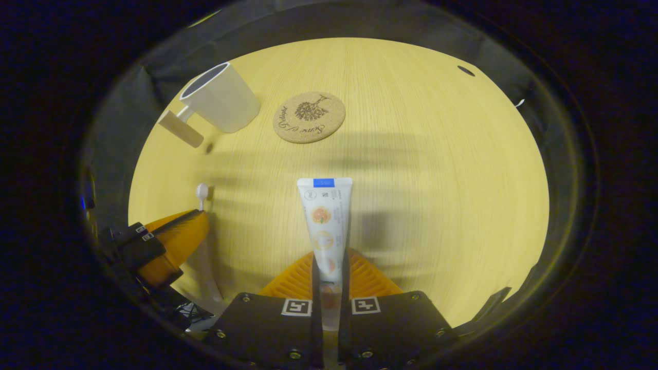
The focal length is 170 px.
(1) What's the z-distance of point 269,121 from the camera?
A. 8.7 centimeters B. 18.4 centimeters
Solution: B
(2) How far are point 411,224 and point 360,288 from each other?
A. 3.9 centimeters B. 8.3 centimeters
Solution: B
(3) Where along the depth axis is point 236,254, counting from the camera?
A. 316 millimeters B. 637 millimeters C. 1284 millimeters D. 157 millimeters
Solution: D
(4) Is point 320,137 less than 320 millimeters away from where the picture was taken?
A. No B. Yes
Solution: B
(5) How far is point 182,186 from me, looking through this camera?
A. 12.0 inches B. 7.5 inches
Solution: B
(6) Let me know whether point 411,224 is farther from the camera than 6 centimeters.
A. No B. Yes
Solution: B
